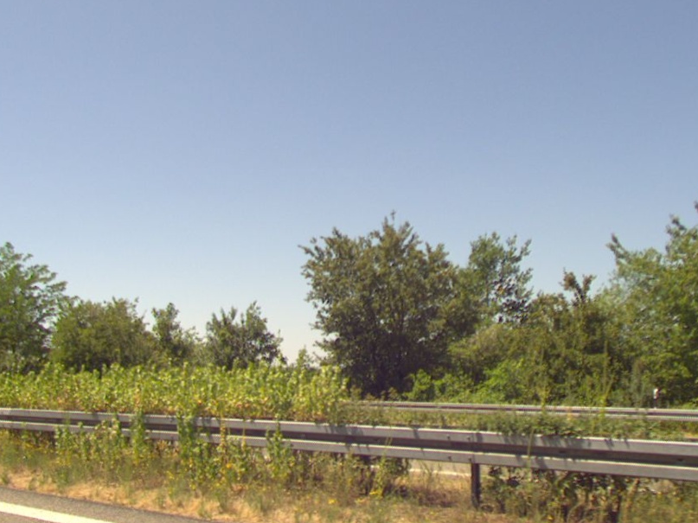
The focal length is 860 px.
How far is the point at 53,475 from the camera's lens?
10.9m

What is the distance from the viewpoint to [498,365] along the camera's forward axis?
119ft

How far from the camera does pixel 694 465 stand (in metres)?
7.01

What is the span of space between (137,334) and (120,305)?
533 centimetres

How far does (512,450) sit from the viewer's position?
315 inches

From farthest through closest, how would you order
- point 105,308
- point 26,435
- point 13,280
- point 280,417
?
point 13,280
point 105,308
point 26,435
point 280,417

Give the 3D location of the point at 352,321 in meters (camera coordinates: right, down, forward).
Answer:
(0.09, 2.46, 36.12)

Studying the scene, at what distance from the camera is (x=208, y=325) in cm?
4437

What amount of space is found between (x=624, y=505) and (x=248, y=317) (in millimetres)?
37654

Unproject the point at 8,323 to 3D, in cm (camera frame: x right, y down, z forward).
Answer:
(-2244, 392, 5516)

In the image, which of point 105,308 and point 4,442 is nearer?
point 4,442

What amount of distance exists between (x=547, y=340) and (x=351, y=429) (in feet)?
76.4

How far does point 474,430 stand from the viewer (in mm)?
8300

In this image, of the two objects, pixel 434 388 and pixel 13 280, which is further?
pixel 13 280

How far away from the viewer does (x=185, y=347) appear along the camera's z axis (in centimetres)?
5165

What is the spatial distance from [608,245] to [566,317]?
2870 millimetres

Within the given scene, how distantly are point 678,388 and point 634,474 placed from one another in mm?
25484

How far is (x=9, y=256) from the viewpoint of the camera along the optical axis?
55.7m

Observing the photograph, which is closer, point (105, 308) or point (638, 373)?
point (638, 373)

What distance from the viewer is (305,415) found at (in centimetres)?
959

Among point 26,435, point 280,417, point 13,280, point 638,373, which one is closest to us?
point 280,417

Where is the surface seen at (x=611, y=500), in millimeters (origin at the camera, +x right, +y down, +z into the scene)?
(2356, 2109, 7826)

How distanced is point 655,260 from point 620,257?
1279mm
